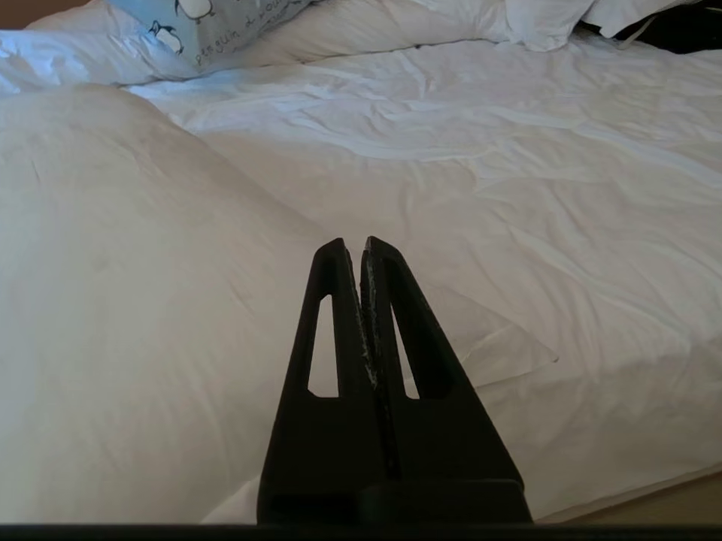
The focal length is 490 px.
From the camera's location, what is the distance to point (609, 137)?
0.794 m

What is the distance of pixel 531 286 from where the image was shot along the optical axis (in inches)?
21.11

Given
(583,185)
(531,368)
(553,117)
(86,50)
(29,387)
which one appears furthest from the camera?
(86,50)

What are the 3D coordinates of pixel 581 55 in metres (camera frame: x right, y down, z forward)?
(0.489, -0.481, 1.112)

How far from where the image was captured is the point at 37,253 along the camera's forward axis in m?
0.335

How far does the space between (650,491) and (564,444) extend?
0.227m

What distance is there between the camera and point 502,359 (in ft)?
1.352

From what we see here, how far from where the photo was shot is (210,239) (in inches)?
13.79

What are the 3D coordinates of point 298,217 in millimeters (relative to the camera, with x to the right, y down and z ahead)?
(-57, -47, 429)

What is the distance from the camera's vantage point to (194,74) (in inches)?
45.68

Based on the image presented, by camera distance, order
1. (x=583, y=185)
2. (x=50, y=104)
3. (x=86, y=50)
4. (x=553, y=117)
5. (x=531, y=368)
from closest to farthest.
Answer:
1. (x=531, y=368)
2. (x=50, y=104)
3. (x=583, y=185)
4. (x=553, y=117)
5. (x=86, y=50)

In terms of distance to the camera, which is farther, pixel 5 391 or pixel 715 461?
pixel 715 461

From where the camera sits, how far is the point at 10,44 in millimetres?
1048

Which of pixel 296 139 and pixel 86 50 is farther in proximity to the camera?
pixel 86 50

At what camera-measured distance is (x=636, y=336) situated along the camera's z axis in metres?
0.501

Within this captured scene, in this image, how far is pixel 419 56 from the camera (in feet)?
3.973

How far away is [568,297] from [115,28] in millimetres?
1190

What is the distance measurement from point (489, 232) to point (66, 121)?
0.497 meters

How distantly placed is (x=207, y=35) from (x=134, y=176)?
2.619ft

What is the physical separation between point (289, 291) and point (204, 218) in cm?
9.4

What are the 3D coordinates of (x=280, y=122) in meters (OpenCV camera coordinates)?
(-0.161, -0.292, 0.944)

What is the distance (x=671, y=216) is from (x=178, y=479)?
2.043 feet

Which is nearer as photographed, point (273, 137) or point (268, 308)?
point (268, 308)
